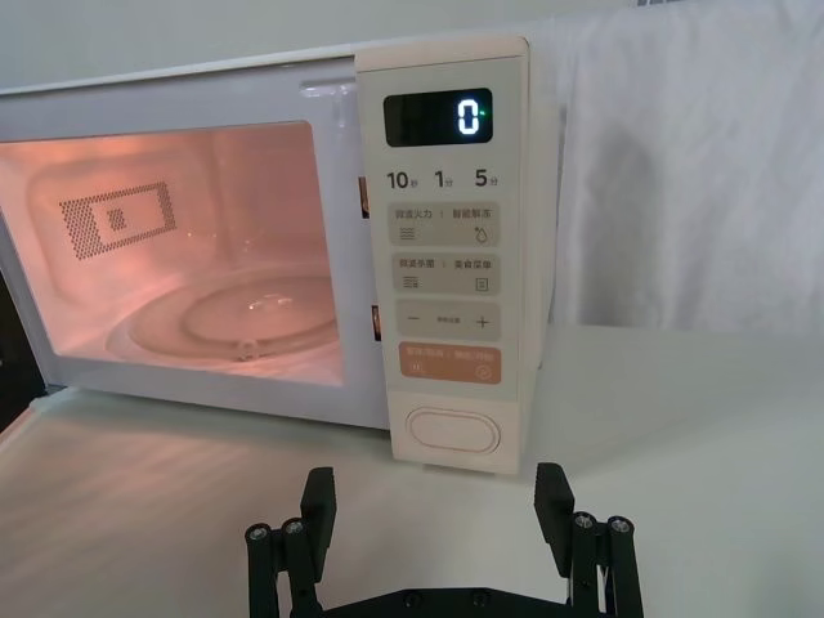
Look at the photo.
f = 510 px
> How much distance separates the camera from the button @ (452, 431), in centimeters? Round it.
~31 centimeters
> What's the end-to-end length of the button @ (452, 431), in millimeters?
~58 millimeters
